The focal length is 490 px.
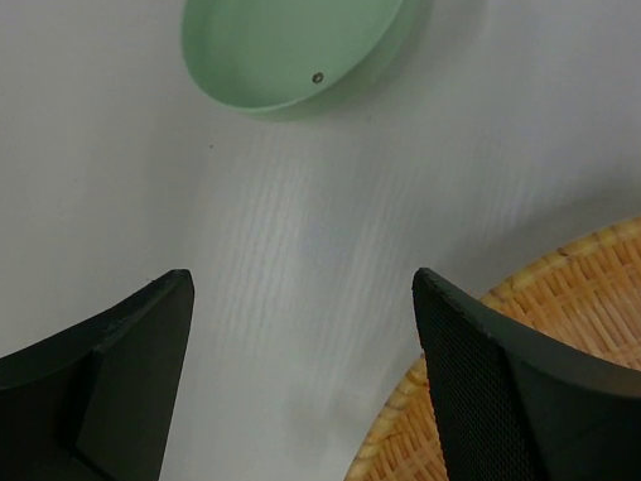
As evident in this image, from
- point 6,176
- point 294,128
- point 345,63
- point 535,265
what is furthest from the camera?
point 6,176

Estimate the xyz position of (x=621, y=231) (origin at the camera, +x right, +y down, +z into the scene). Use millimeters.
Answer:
(108, -3, 182)

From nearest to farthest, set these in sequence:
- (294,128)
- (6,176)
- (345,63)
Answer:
(345,63)
(294,128)
(6,176)

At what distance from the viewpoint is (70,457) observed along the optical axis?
7.5cm

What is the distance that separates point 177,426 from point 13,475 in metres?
0.242

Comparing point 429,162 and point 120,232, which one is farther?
point 120,232

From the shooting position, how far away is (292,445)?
0.873 ft

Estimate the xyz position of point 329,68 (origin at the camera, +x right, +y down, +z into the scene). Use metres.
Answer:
(0.004, -0.079, 0.225)

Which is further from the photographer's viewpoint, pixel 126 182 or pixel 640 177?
pixel 126 182

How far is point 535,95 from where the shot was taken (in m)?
0.211

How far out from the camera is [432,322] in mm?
132

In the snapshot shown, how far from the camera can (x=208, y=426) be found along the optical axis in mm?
281

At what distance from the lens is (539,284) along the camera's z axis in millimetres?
195

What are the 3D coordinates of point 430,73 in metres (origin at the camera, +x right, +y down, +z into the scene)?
(0.050, -0.075, 0.222)

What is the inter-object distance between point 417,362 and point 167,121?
0.180 metres

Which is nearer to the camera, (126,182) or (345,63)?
(345,63)

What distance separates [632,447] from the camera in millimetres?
54

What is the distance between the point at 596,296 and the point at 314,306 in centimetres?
12.4

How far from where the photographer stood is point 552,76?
20.8cm

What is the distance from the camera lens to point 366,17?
0.719 ft

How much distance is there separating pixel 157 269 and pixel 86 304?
0.193 ft

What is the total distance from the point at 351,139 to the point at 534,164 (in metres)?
0.082

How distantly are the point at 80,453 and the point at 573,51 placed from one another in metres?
0.222
